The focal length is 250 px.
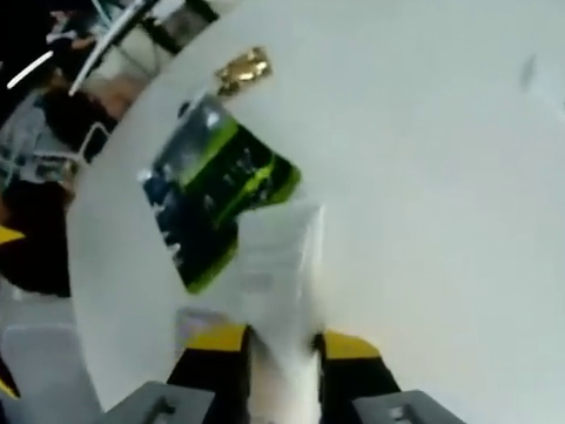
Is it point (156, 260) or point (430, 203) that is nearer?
point (430, 203)

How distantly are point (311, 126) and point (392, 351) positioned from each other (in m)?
0.149

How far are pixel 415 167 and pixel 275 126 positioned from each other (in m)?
0.105

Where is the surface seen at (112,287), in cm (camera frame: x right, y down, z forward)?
(-19.3, 8.4, 22.5)

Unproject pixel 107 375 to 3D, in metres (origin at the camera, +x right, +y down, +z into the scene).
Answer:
(-0.212, 0.195, 0.196)

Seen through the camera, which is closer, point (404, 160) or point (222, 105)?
point (404, 160)

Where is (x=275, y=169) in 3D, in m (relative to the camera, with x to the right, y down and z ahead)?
(-0.005, -0.028, 0.163)

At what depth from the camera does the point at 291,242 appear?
0.438 ft

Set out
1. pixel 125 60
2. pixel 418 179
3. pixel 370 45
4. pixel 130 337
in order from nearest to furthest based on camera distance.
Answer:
1. pixel 418 179
2. pixel 370 45
3. pixel 130 337
4. pixel 125 60

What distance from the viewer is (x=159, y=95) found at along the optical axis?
31.4 cm

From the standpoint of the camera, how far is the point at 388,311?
11.1 cm

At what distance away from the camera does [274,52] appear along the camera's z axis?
218 millimetres

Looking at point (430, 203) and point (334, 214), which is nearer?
point (430, 203)

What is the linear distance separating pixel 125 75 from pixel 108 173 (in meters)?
1.398

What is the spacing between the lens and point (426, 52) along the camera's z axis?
0.465ft

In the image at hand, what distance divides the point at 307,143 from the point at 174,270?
140 mm

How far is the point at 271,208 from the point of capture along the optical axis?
0.492ft

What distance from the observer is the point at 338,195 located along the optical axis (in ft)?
0.465

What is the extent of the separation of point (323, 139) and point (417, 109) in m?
0.067

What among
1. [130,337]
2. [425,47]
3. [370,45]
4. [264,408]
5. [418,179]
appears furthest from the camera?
[130,337]

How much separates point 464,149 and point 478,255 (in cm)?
6.1

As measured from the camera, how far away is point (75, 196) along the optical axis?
39.6 centimetres

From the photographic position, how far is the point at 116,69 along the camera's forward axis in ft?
3.752
